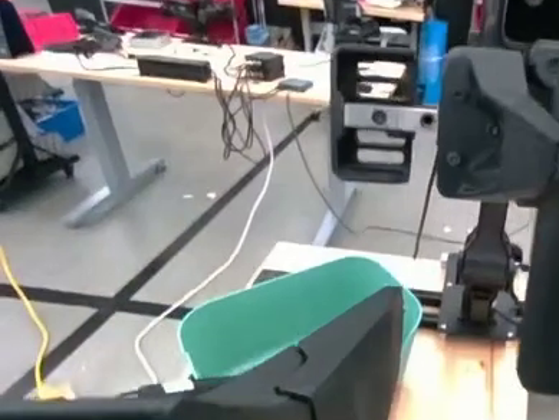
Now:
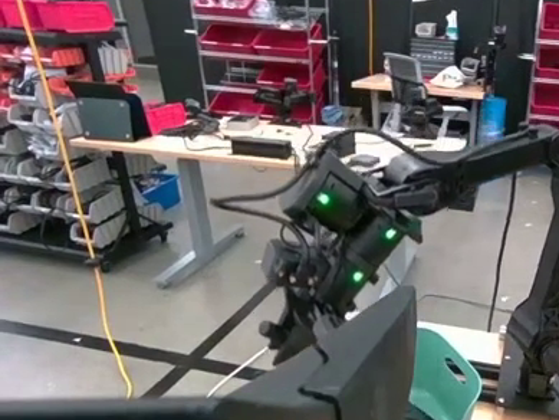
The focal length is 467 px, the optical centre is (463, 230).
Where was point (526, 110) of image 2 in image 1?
[468, 34]
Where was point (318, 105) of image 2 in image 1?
[241, 24]
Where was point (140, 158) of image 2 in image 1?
[26, 81]
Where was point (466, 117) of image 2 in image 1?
[405, 40]
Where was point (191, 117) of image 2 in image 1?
[85, 31]
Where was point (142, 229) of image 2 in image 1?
[41, 163]
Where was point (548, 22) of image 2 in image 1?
out of view
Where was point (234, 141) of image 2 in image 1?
[141, 61]
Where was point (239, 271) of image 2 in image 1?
[164, 207]
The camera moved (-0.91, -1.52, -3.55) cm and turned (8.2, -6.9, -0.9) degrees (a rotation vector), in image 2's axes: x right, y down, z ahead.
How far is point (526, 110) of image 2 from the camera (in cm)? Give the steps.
Same point in image 1: (468, 34)
Lens distortion: small
With the camera's turn undone = (468, 34) rotated by (-8.2, 6.9, 0.9) degrees = (526, 108)
Disparity in y = 108 - 110 = -2 px, too small to triangulate
Depth ≈ 484.3 cm
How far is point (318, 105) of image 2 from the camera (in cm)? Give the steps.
Same point in image 1: (241, 24)
Lens distortion: small
With the camera's turn undone = (241, 24) rotated by (-8.2, 6.9, 0.9) degrees = (318, 104)
Disparity in y = 104 - 105 = -1 px, too small to triangulate
Depth ≈ 505.3 cm
